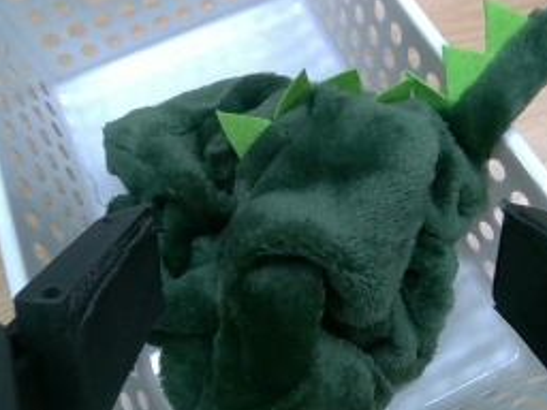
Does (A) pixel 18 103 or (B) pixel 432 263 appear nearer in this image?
(B) pixel 432 263

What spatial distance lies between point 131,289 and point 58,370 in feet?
0.06

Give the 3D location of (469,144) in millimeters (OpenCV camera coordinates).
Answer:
(67, -21, 157)

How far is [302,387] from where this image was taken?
0.404 ft

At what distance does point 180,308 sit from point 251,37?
6.52 inches

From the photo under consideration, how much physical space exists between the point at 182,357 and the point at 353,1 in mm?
174

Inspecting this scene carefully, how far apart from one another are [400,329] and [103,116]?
0.622ft

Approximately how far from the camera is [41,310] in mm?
64

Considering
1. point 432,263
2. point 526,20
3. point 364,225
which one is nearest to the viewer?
point 364,225

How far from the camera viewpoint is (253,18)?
27.0 cm

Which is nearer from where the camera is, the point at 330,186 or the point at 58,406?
the point at 58,406

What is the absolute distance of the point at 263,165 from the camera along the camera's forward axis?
0.484 ft

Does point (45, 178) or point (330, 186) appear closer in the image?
point (330, 186)

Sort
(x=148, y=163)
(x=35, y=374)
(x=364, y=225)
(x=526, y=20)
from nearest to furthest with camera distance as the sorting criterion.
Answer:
(x=35, y=374)
(x=364, y=225)
(x=526, y=20)
(x=148, y=163)

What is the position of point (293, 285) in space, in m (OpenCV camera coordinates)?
(0.005, 0.021, 0.120)

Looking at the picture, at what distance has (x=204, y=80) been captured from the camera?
0.851 ft

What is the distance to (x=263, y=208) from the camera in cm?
12.4

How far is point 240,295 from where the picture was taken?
0.12m

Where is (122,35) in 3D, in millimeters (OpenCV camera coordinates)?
(-83, -93, 255)

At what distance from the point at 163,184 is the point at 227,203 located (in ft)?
0.09

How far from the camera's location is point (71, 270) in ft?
0.24

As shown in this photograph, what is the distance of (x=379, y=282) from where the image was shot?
0.393 ft
